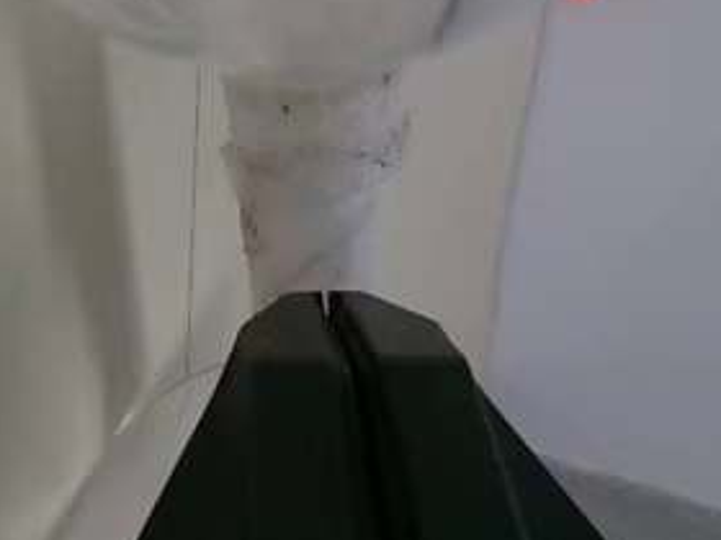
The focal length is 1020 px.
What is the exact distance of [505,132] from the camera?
546 mm

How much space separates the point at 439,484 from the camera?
67 mm

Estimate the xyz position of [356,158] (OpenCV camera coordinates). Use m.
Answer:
(-0.001, -0.011, 0.102)

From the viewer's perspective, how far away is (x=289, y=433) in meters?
0.071

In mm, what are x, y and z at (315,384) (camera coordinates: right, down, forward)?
(-4, 8, 75)

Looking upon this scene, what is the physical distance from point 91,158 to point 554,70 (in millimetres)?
442

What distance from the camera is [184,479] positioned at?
2.69 inches

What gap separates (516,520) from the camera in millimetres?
66

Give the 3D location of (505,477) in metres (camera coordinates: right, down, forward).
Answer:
(0.009, 0.014, 0.069)

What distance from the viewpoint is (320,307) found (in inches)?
3.42

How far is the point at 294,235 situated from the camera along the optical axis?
10.1 cm

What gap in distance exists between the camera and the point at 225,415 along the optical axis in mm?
73

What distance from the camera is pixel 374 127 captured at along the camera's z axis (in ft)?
0.337
